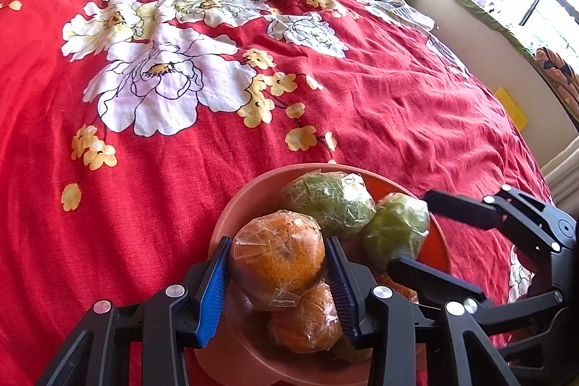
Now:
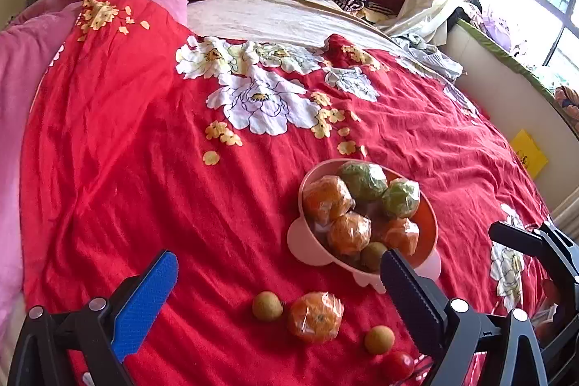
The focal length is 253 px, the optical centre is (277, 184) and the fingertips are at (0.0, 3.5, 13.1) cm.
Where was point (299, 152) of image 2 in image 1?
[215, 160]
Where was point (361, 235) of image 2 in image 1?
[329, 332]
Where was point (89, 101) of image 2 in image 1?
out of view
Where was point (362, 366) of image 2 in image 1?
out of view
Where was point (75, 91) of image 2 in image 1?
out of view
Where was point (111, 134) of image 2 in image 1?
out of view
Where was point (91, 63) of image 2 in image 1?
out of view
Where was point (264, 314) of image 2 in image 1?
out of view
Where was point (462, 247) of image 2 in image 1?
[479, 281]
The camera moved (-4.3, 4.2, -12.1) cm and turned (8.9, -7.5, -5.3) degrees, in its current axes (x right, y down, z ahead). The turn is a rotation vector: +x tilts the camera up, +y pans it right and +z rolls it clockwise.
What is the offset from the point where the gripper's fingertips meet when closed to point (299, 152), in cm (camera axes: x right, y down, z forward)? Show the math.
In image 1: (215, 160)
Lens distortion: small
Corrected for the turn = (215, 160) rotated by (-8.9, 7.5, 5.3) degrees = (250, 196)
Parallax in x = 250 - 299 = -49 px
Pixels from centre = 250 - 277 = -27 px
Depth = (focal length * move right - pixels from centre * move ahead) / parallax = (253 * (-4.3) - (-27) * (-12.1)) / (-49) = (-1087.9 - 326.7) / (-49) = -1414.6 / (-49) = 28.9 cm
Right of the camera = (x - centre x) * depth / focal length = (299 - 277) * 28.9 / 253 = 2.5 cm
Down from the camera = (y - centre y) * depth / focal length = (152 - 184) * 28.9 / 253 = -3.7 cm
Offset = (right, down, depth) - fingertips = (2.5, -3.7, 28.9) - (0.0, 3.5, 13.1) = (2.5, -7.2, 15.8) cm
Between the fingers? no
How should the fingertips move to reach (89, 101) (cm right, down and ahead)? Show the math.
In image 1: out of view, so can't triangulate
Depth by eye ~ 19.2 cm
Right of the camera ~ -18.8 cm
Down from the camera ~ -8.3 cm
Offset = (right, down, depth) - fingertips = (-18.8, -8.3, 19.2) - (0.0, 3.5, 13.1) = (-18.8, -11.8, 6.1) cm
Between the fingers? no
